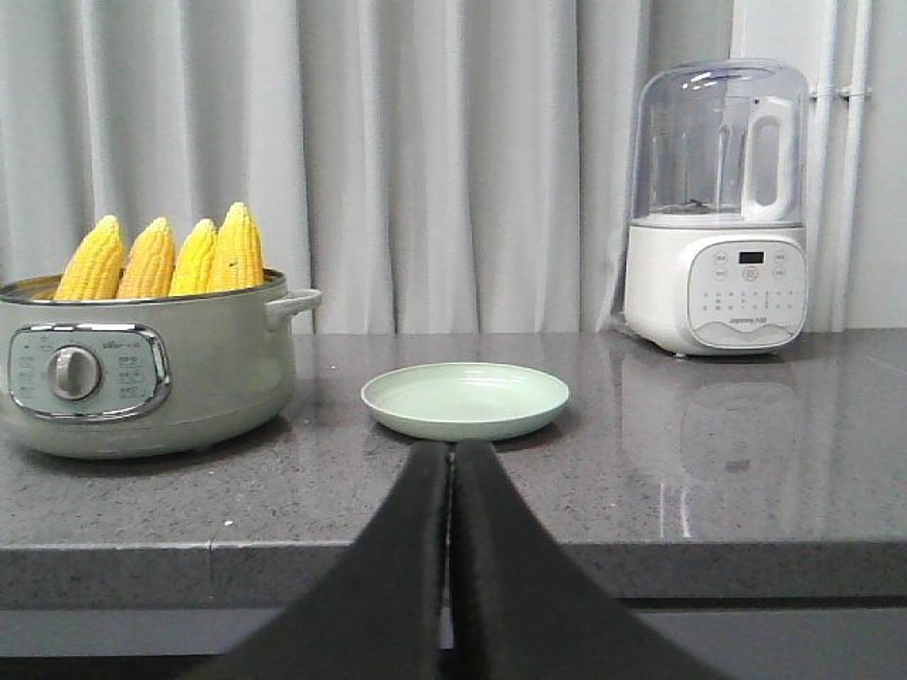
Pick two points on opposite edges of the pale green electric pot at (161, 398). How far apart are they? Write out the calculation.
Real size ~ 12.1 cm
Edge pixels: (158, 297), (163, 453)
Size in the image = sqrt((163 - 158)**2 + (453 - 297)**2) = 156 px
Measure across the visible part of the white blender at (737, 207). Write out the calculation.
Real size ~ 20.4 cm
Edge pixels: (633, 206), (802, 208)
Size in the image = sqrt((802 - 633)**2 + (208 - 206)**2) = 169 px
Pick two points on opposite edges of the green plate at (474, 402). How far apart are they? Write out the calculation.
Real size ~ 18.0 cm
Edge pixels: (364, 402), (566, 402)
Size in the image = 566 - 364 = 202 px
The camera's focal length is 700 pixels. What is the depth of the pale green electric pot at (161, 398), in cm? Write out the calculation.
Distance = focal length * real size / size in the image = 700 * 12.1 / 156 = 54.3 cm
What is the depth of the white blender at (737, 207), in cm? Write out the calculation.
Distance = focal length * real size / size in the image = 700 * 20.4 / 169 = 84.5 cm
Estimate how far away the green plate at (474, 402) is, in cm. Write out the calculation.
Distance = focal length * real size / size in the image = 700 * 18.0 / 202 = 62.4 cm
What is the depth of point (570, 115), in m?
0.972
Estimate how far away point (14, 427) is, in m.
0.553
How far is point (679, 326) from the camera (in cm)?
81.3
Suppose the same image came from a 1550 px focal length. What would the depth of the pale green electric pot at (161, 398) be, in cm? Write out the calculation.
Distance = focal length * real size / size in the image = 1550 * 12.1 / 156 = 120.2 cm
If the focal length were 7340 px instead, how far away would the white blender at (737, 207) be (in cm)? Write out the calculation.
Distance = focal length * real size / size in the image = 7340 * 20.4 / 169 = 886.0 cm
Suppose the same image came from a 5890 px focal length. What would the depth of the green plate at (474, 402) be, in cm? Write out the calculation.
Distance = focal length * real size / size in the image = 5890 * 18.0 / 202 = 524.9 cm
